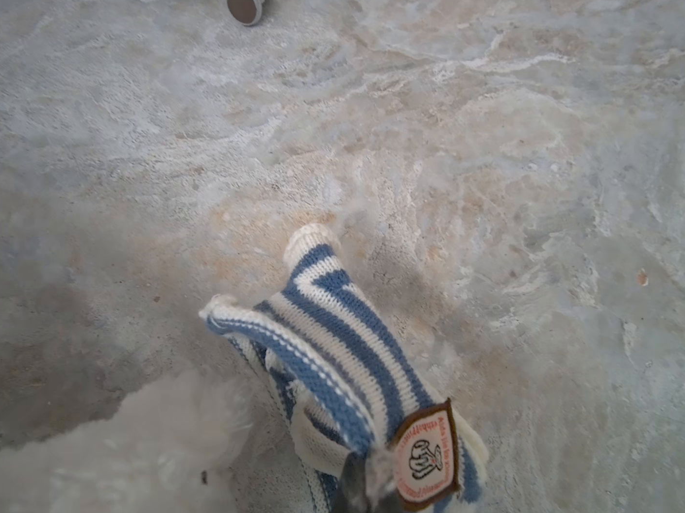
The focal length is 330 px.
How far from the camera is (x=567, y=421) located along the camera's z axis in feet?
0.604

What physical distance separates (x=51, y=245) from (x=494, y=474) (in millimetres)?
325

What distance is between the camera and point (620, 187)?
0.771 ft

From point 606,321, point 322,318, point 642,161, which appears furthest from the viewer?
point 642,161

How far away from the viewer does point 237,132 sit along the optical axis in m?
0.268

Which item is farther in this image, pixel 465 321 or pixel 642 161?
pixel 642 161

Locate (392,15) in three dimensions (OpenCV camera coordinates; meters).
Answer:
(0.045, -0.197, 0.303)

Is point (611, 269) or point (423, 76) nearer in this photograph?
point (611, 269)

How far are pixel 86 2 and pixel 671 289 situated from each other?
0.518 meters

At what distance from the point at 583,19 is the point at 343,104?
224 mm

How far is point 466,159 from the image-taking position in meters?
0.250

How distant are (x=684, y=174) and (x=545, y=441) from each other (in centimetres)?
21.5

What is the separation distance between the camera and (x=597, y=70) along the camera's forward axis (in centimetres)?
27.3

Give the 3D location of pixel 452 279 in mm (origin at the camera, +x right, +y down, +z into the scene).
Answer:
(75, 16, 218)

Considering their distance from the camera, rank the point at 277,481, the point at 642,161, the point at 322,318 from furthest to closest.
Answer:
the point at 642,161 > the point at 277,481 > the point at 322,318

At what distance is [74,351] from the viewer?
0.708ft

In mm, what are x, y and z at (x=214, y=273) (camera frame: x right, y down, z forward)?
(-87, 12, 229)

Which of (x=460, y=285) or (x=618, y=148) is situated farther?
(x=618, y=148)

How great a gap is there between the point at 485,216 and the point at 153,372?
242 mm

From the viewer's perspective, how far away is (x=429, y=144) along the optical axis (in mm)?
256

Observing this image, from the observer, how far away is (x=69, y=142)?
27.3 centimetres

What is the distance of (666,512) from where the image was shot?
165mm

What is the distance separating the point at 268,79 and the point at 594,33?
28.1cm
